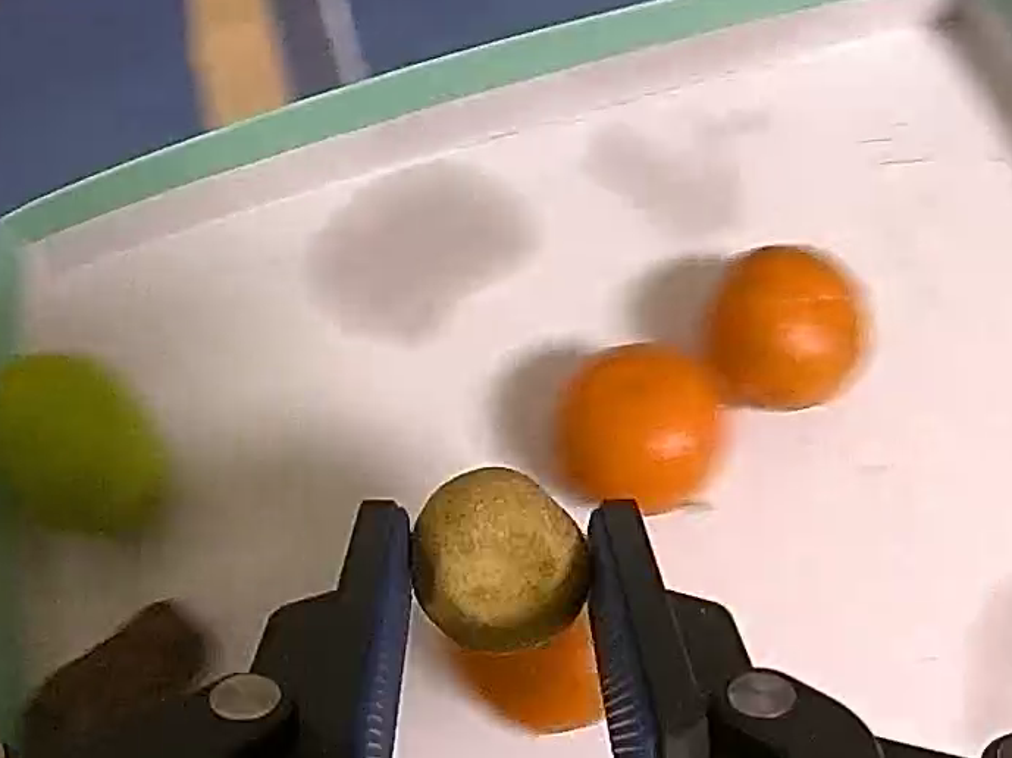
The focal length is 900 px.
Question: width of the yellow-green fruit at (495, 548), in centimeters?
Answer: 2.4 cm

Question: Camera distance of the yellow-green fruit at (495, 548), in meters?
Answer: 0.108 m

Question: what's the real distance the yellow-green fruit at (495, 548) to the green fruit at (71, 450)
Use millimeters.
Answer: 119 mm

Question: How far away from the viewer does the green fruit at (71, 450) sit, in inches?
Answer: 7.2 in

